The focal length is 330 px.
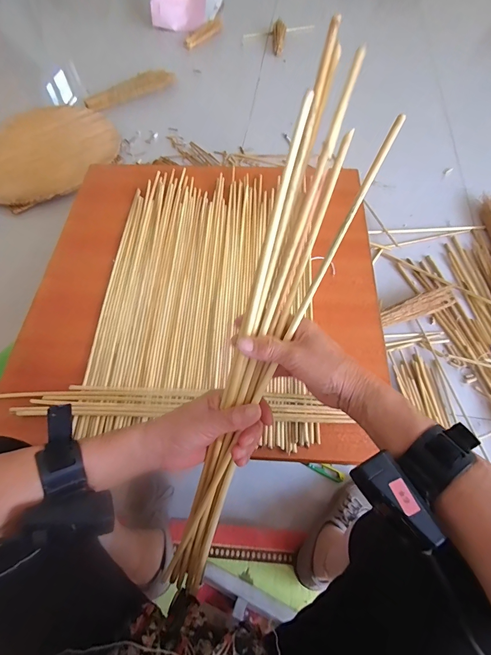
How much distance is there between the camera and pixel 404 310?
88.0 centimetres

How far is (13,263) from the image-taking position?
1159 millimetres

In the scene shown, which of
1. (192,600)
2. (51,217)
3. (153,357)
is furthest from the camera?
(51,217)

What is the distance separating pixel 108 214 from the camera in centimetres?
78.0

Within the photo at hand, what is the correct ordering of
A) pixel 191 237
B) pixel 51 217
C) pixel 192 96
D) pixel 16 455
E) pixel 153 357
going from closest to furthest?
pixel 16 455 < pixel 153 357 < pixel 191 237 < pixel 51 217 < pixel 192 96

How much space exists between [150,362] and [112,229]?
1.170 feet

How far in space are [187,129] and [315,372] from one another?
152.3cm

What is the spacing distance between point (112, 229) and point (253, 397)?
0.59m

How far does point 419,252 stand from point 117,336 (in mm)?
921

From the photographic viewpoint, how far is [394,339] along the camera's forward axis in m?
0.88

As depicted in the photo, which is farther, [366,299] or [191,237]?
[191,237]

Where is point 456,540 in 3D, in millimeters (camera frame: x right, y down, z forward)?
(158, 160, 247)

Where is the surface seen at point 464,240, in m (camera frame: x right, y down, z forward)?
(0.696, -0.276, 1.041)

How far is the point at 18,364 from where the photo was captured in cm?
60.3

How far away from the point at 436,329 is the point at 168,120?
1334mm

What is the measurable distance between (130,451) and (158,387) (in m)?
0.24

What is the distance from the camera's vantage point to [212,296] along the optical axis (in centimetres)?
66.6

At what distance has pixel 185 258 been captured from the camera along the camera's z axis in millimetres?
711

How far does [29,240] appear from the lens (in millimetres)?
1158

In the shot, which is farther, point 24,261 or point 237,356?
point 24,261

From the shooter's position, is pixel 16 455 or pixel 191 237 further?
pixel 191 237

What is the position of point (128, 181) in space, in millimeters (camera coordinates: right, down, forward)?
(-295, -368, 826)

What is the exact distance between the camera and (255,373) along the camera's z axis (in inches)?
14.08
